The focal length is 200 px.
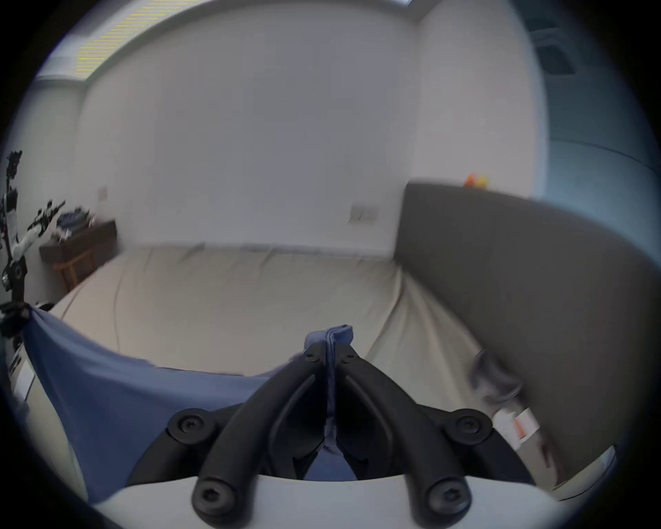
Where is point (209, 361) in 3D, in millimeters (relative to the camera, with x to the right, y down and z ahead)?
(-329, 260, 424)

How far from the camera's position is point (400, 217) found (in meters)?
1.199

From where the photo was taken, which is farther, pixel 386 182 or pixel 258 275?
pixel 386 182

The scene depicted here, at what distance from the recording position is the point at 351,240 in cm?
126.1

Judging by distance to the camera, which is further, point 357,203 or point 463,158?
point 357,203

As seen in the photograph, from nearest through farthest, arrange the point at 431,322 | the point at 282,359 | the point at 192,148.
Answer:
the point at 282,359 < the point at 431,322 < the point at 192,148

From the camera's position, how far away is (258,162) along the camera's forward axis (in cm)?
100.0

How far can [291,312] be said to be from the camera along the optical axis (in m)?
0.675

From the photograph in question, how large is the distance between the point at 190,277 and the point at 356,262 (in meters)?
0.915

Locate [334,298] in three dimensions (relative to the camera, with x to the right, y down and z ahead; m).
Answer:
(0.017, 0.136, 0.783)

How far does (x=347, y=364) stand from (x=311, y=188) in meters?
1.144

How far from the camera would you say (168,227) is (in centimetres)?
105.1

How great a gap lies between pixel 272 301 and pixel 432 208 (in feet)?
2.738

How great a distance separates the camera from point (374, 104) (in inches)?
36.03

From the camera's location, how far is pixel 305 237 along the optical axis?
1.220 metres

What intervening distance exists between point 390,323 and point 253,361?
46.2 cm

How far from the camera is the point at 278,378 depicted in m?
0.073

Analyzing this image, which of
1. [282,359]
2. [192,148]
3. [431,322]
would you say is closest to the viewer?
[282,359]

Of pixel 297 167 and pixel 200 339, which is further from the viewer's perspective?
pixel 297 167

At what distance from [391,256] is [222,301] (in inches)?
42.41

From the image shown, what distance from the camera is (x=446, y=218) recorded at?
0.738 meters

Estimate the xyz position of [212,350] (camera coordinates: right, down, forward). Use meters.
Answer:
(-0.338, 0.244, 0.463)

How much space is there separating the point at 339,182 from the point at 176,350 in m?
1.133
